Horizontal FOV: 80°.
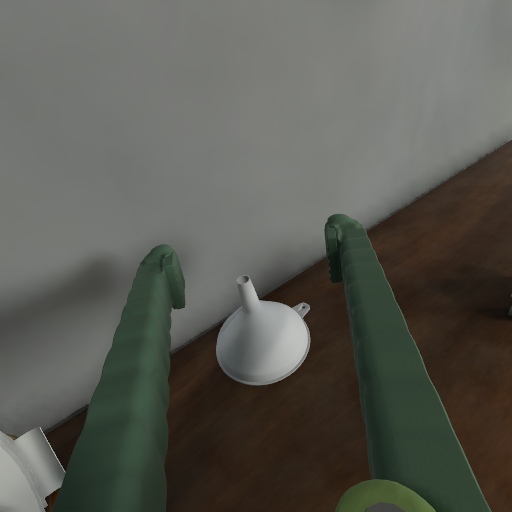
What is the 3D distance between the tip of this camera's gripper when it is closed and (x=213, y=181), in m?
0.09

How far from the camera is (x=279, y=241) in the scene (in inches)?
14.29

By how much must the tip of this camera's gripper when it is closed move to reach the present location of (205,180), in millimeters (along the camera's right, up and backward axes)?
(-44, 69, -46)

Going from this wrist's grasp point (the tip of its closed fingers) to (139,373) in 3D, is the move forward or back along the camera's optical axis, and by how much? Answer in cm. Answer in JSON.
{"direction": "back", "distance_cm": 13.1}

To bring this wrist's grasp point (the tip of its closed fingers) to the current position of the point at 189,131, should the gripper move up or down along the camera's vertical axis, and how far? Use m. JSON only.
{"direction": "up", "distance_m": 0.104}

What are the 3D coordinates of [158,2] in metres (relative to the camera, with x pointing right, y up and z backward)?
(-0.067, 0.175, -0.208)

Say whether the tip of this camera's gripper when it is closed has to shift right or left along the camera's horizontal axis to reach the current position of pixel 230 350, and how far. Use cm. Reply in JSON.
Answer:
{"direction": "left", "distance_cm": 2.2}

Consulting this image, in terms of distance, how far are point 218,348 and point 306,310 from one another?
0.11 meters

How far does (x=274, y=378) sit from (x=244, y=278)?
0.10 meters

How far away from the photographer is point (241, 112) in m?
0.27

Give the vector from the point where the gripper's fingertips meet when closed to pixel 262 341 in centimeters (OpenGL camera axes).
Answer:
(0.9, -8.0, -4.8)

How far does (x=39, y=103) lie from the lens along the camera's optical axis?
0.643 ft

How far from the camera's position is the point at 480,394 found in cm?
23.8

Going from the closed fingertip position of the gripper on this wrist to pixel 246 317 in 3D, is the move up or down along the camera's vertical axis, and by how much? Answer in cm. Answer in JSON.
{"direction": "down", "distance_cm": 5.9}

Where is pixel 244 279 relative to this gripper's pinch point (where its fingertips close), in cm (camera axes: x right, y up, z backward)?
(-0.8, -2.2, -4.5)

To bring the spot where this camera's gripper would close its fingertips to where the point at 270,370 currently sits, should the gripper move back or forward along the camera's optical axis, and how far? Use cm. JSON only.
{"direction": "forward", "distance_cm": 4.5}

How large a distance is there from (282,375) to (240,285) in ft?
0.31

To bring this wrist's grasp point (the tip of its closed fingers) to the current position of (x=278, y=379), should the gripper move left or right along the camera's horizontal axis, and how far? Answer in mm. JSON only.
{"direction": "right", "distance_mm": 23}

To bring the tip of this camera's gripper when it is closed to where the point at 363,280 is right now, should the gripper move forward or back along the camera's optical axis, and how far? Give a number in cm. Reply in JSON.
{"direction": "back", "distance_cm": 9.8}

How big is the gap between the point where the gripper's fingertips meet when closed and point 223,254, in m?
0.10
